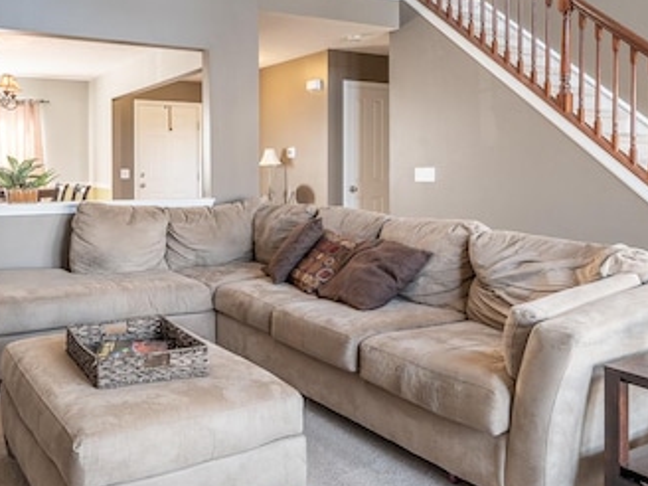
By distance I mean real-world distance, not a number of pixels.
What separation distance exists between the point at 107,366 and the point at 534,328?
1.33m

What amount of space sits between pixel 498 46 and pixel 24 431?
470 cm

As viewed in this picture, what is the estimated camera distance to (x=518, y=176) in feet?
15.7

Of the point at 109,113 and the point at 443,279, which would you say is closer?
the point at 443,279

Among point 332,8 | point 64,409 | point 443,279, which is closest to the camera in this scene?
point 64,409

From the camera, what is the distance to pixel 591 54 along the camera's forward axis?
5452 mm

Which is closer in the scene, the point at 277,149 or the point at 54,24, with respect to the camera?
the point at 54,24

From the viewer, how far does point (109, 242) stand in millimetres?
4036

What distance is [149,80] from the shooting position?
6.71 meters

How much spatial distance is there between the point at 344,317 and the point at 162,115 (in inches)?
250

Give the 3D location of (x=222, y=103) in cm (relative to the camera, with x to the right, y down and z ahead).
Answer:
(-80, -108, 492)

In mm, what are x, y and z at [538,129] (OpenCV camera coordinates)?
(1457, -791, 4601)

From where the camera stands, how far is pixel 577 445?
213 cm

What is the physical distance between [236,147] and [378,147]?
300cm

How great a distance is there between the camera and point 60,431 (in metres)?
1.77

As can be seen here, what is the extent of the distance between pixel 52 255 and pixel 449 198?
3.12 meters

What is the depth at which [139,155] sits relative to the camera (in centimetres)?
838

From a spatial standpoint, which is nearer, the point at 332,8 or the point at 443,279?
the point at 443,279

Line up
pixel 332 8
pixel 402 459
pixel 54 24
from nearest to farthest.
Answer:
pixel 402 459 → pixel 54 24 → pixel 332 8

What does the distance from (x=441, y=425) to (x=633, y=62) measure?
8.71 feet

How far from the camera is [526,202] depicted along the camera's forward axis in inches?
186

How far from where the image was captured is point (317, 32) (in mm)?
5949

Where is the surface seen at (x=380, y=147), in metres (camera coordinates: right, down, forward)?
(0.64, -1.14, 7.70)
